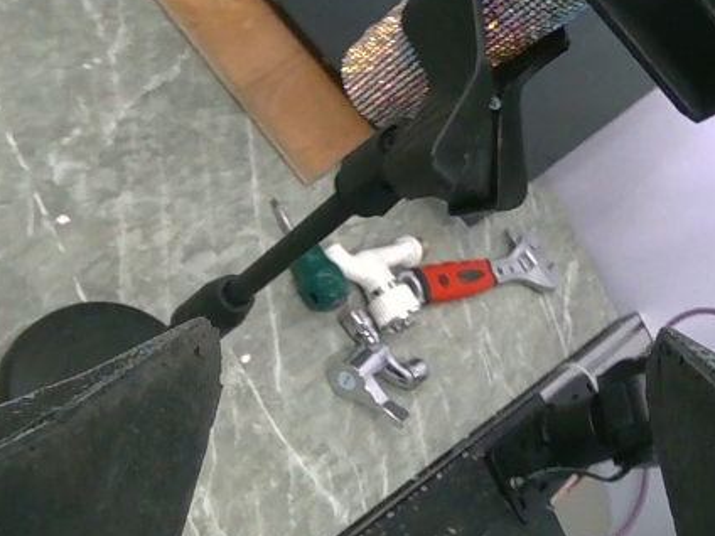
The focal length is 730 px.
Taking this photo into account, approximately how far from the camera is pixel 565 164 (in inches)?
35.55

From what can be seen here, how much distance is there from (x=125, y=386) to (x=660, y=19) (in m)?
0.17

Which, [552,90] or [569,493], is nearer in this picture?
[552,90]

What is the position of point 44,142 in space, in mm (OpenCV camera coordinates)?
(-191, -78, 480)

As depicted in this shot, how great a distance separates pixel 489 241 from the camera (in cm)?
74.6

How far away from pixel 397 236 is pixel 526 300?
0.591 ft

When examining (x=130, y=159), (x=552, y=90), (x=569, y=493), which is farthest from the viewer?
(x=569, y=493)

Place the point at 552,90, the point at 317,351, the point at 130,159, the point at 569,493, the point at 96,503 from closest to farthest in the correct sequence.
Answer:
the point at 96,503
the point at 130,159
the point at 317,351
the point at 552,90
the point at 569,493

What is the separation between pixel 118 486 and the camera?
11.2cm

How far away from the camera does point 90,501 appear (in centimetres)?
10.4

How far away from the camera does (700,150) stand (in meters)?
0.79

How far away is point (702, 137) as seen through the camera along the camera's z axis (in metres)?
0.79

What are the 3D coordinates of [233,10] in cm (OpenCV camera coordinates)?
(-10.1, -21.4, 62.0)

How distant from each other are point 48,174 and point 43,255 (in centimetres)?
5.4

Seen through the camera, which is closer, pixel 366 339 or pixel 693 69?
pixel 693 69

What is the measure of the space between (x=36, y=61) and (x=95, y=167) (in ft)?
0.26

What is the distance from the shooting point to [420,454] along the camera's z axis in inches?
22.60

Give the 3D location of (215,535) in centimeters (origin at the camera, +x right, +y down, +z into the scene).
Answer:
(-8.2, 15.7, 44.8)

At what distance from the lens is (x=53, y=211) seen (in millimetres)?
466

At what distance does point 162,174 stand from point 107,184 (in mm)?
42

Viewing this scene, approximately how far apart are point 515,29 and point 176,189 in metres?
0.36

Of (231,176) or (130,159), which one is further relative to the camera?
(231,176)

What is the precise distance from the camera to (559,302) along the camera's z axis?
2.590ft
